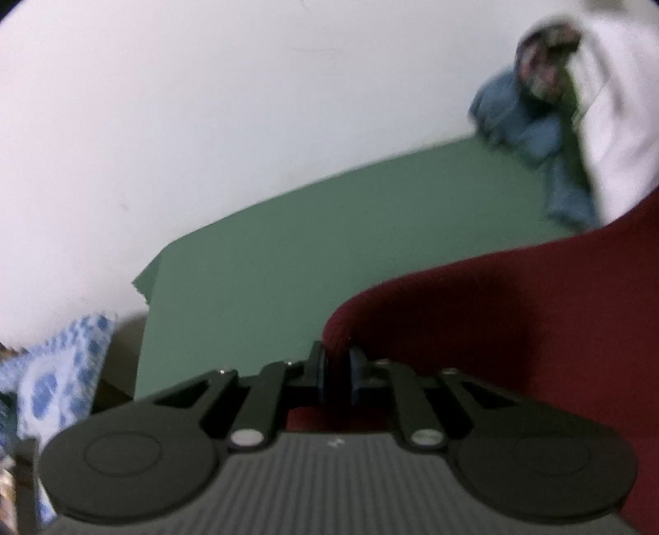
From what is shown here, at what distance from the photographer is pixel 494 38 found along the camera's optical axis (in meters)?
0.289

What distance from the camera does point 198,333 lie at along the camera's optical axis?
0.827 ft

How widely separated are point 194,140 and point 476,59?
1.282ft

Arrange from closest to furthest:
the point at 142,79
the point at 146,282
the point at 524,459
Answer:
the point at 524,459
the point at 142,79
the point at 146,282

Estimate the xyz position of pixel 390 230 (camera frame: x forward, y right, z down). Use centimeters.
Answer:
(28.2, 4.7, -4.1)

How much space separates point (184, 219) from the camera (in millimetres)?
375

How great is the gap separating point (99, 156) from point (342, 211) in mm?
326

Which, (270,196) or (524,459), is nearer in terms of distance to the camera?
(524,459)

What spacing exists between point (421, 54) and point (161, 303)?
17.16 inches

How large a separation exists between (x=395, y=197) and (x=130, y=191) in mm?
340

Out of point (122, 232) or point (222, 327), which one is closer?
point (222, 327)

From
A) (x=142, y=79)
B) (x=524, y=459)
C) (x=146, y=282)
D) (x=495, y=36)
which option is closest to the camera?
(x=524, y=459)

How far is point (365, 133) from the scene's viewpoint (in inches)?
14.35

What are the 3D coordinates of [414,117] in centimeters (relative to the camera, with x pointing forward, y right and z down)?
(36.2, 10.0, -21.1)

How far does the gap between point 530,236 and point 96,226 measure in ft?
1.750

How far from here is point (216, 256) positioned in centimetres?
32.8

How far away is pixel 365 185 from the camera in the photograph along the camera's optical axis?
35.1cm

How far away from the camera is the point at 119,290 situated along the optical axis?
0.409m

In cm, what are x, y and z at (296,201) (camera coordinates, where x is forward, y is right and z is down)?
(36.5, -5.4, -9.0)

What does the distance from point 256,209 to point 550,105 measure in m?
0.379

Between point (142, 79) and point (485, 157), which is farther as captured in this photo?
point (485, 157)

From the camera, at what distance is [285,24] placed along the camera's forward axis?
0.249m

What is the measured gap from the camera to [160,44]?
221 mm
